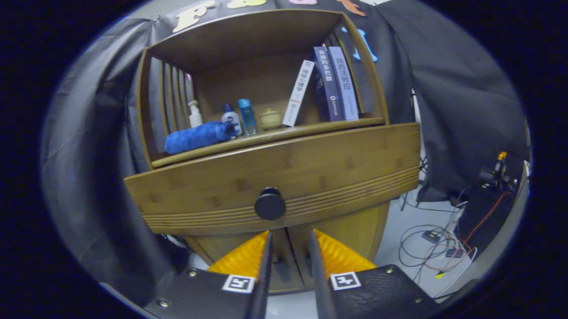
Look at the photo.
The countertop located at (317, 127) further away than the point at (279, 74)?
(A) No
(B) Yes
A
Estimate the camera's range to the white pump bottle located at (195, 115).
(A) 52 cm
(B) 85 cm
A
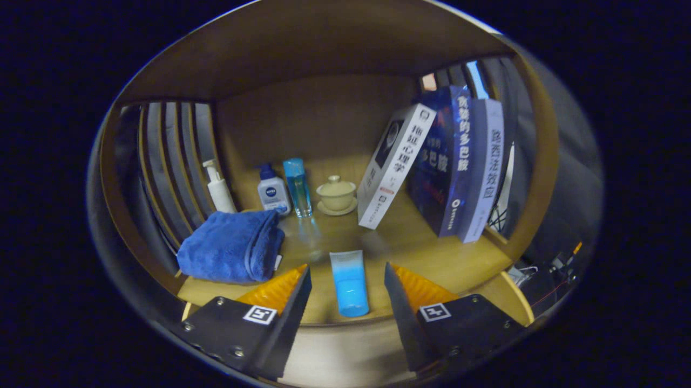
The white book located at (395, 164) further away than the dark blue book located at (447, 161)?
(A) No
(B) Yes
B
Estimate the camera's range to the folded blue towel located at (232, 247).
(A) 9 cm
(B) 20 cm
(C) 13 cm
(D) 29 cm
B
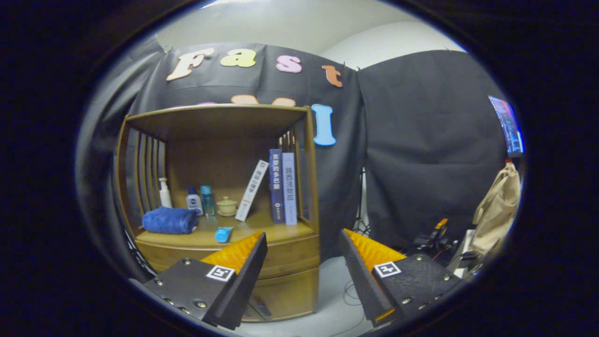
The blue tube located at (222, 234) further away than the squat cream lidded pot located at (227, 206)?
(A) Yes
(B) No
B
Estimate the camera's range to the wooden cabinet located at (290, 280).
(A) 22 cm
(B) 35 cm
B
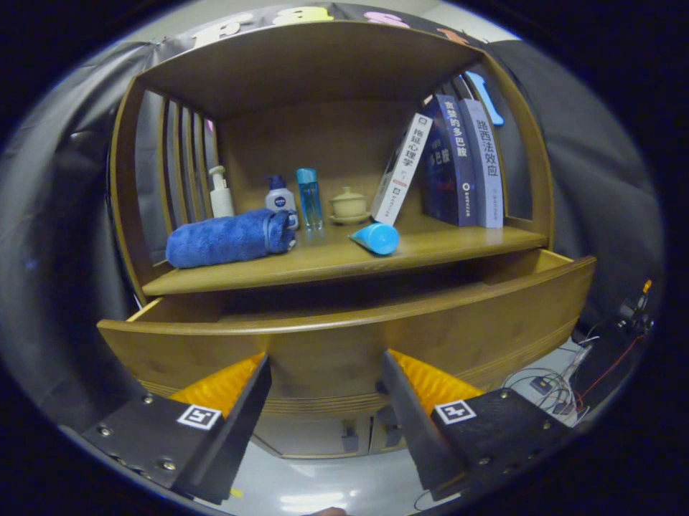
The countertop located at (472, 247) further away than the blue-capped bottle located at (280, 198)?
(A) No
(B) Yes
A
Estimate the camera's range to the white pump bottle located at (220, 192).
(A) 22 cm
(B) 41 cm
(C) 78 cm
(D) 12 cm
B
